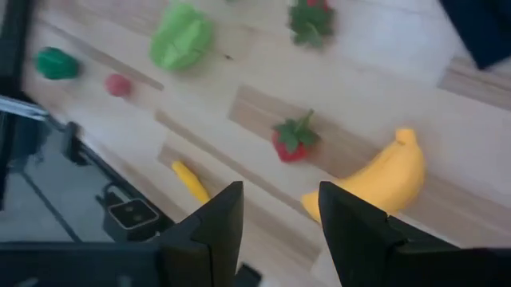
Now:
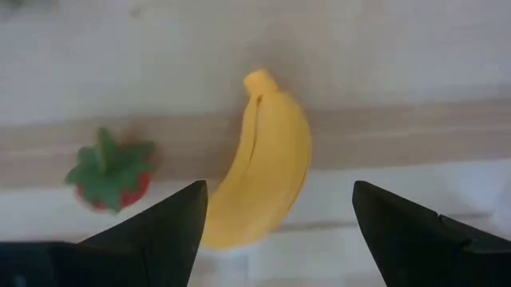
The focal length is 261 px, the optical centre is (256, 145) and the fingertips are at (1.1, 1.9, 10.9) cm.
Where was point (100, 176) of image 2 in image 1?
[292, 133]
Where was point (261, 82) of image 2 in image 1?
[408, 136]
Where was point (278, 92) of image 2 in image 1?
[416, 145]
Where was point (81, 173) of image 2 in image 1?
[283, 127]
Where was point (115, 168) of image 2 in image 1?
[299, 134]
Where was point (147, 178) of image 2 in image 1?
[303, 153]
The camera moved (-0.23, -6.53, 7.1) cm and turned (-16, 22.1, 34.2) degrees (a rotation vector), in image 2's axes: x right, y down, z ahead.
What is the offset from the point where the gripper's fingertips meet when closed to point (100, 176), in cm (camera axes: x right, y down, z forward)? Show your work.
In image 1: (292, 133)
Lens distortion: small
Without the rotation = (292, 133) rotated by (16, -22.1, -34.2) degrees = (157, 70)
Parallax in y = 70 − 176 = -106 px
Pixels from centre = 70 − 145 = -75 px
Depth = (focal length × move down − pixels from centre × move ahead) ÷ parallax = (261 × (-6.53) − (-75) × 7.1) ÷ (-106) = (-1704.33 − (-532.5)) ÷ (-106) = -1171.83 ÷ (-106) = 11.1 cm
Right of the camera = (x − centre x) × depth ÷ focal length = (100 − 256) × 11.1 ÷ 261 = -6.6 cm
Down from the camera = (y − centre y) × depth ÷ focal length = (176 − 145) × 11.1 ÷ 261 = 1.3 cm
Offset = (right, down, depth) − fingertips = (-6.6, 1.3, 11.1) − (1.1, 1.9, 10.9) = (-7.7, -0.6, 0.2) cm
Is that point where the fingertips would close? no
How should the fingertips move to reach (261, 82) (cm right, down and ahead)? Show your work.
In image 1: (408, 136)
Lens distortion: small
Without the rotation = (408, 136) rotated by (16, -22.1, -34.2) degrees = (255, 15)
Parallax in y = 15 − 82 = -67 px
Pixels from centre = 15 − 145 = -130 px
Depth = (focal length × move down − pixels from centre × move ahead) ÷ parallax = (261 × (-6.53) − (-130) × 7.1) ÷ (-67) = (-1704.33 − (-923)) ÷ (-67) = -781.33 ÷ (-67) = 11.7 cm
Right of the camera = (x − centre x) × depth ÷ focal length = (261 − 256) × 11.7 ÷ 261 = 0.2 cm
Down from the camera = (y − centre y) × depth ÷ focal length = (82 − 145) × 11.7 ÷ 261 = -2.8 cm
Offset = (right, down, depth) − fingertips = (0.2, -2.8, 11.7) − (1.1, 1.9, 10.9) = (-0.9, -4.7, 0.8) cm
Is that point where the fingertips would close? no
